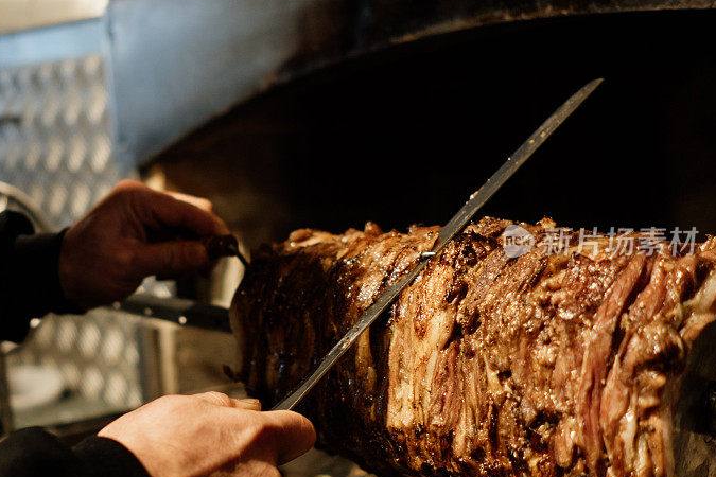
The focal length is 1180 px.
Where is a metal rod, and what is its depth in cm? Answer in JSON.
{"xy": [177, 312], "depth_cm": 139.7}
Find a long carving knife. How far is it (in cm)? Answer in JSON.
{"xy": [441, 241], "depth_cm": 108.0}
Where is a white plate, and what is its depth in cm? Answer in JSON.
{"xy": [19, 384], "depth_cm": 201.2}
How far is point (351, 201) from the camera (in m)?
1.59
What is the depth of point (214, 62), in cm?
142.1
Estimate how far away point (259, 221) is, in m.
1.61
